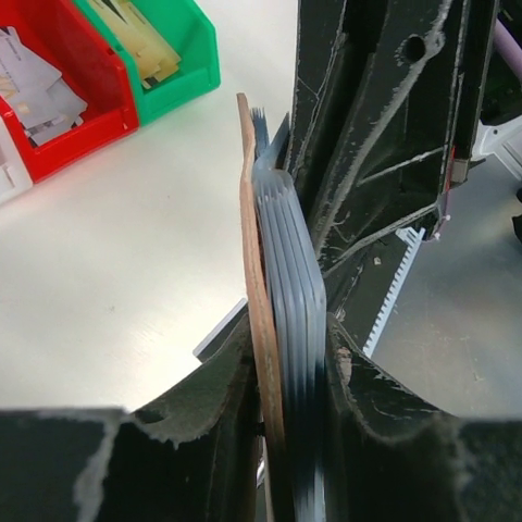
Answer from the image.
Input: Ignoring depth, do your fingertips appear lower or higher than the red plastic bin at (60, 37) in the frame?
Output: Lower.
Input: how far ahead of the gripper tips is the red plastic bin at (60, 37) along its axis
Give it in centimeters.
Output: 37 centimeters.
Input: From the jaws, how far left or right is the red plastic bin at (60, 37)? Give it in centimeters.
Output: 22 centimeters left.
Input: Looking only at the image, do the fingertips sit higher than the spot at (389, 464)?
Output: Yes.
